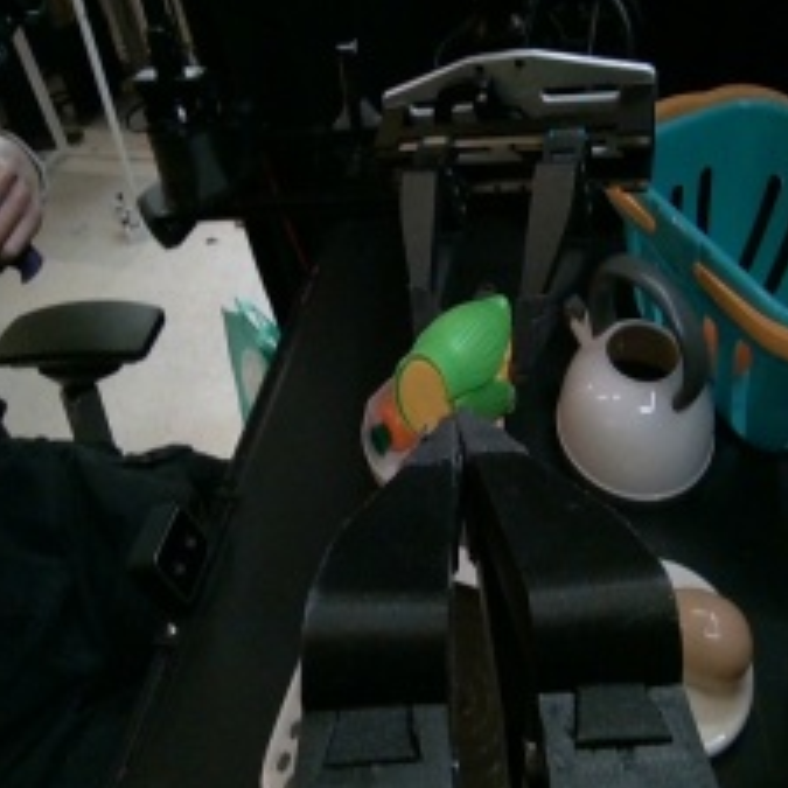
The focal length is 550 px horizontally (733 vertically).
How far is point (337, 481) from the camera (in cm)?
46.3
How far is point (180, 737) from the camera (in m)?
0.354
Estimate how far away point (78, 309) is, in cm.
78.7
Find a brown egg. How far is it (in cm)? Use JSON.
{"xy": [716, 635], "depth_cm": 30.7}
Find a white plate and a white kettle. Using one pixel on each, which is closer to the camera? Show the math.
White plate: at (723, 719), depth ≈ 30.6 cm
White kettle: at (635, 415), depth ≈ 38.8 cm
Compare the depths: 30.6 < 38.8
Closer to the camera: white plate
